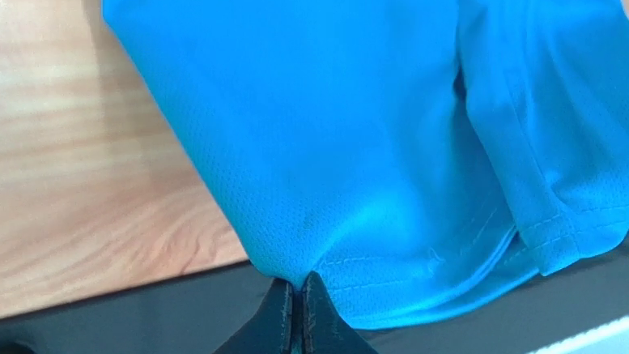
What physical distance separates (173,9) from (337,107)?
7.3cm

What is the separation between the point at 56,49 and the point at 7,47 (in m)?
0.01

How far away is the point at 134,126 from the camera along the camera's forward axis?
0.20 metres

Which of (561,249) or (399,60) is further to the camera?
(399,60)

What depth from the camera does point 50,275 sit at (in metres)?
0.20

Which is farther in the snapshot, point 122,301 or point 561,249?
point 122,301

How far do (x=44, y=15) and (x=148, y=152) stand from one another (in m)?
0.06

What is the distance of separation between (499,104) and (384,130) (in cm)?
4.6

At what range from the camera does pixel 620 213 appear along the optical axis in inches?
7.11

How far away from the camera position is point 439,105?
22.5 centimetres

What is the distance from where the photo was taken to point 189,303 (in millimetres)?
228

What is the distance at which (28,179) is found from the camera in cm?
18.7

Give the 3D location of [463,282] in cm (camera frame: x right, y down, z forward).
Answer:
(5.0, 3.6, 17.6)

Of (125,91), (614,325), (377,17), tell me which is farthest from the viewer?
(614,325)

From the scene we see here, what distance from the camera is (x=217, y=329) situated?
237 mm

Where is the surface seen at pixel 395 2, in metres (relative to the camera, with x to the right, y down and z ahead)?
(0.032, -0.069, 0.215)

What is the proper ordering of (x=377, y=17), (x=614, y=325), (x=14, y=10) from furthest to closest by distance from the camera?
(x=614, y=325)
(x=377, y=17)
(x=14, y=10)

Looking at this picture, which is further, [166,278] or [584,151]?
[166,278]

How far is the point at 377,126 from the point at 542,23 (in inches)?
3.17

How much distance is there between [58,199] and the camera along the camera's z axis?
193mm

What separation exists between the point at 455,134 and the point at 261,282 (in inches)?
4.25

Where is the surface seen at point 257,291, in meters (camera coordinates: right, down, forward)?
(-0.026, 0.053, 0.240)

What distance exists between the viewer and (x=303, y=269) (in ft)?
0.47
